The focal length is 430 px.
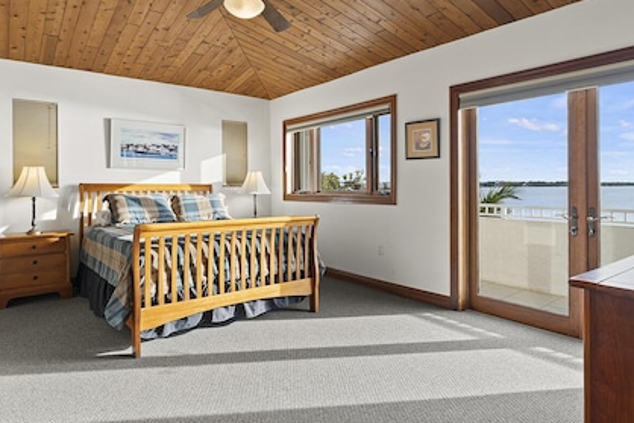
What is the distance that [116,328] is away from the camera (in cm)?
324

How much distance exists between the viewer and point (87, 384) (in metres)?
2.39

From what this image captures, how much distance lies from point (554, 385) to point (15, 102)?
5.24 m

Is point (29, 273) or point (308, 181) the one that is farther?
point (308, 181)

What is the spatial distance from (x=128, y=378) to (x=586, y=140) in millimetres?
3567

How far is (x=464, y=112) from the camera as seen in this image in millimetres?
4009

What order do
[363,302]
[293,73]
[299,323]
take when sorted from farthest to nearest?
1. [293,73]
2. [363,302]
3. [299,323]

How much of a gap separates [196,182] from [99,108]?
145cm

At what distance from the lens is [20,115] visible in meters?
4.23

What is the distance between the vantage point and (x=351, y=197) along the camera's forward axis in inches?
202

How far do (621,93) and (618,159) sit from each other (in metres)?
0.47

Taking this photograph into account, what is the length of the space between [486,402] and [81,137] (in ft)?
15.1

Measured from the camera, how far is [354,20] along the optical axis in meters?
3.89

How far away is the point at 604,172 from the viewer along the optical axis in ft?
10.7

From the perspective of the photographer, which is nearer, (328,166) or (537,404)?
(537,404)

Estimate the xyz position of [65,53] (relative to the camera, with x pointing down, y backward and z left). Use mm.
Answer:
(-1640, -4210, 2618)

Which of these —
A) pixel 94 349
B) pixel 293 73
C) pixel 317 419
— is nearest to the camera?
pixel 317 419

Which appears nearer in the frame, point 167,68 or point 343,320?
point 343,320

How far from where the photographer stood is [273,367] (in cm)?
270

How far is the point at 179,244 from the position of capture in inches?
124

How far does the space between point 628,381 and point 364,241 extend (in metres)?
3.71

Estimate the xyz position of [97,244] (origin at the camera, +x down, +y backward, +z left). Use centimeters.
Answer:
(31, -387, 208)

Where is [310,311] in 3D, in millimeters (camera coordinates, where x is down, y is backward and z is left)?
(914, -3914, 78)
